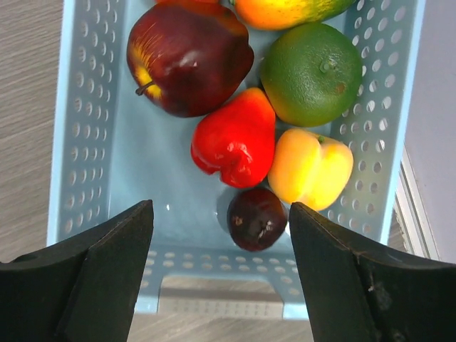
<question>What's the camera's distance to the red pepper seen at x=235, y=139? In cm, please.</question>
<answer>Roughly 18.8 cm from the viewpoint.</answer>
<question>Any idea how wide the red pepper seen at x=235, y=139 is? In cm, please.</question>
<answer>I'd put it at 6.7 cm.</answer>
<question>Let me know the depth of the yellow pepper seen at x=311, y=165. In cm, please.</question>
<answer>19.8 cm or so.</answer>
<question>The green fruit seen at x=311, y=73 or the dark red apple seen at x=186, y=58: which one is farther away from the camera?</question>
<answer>My answer is the green fruit.</answer>
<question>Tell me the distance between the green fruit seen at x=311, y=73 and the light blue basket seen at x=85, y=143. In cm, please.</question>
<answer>The distance is about 15.9 cm.</answer>
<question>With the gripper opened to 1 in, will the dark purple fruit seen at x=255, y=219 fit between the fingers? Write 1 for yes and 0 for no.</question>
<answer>0</answer>
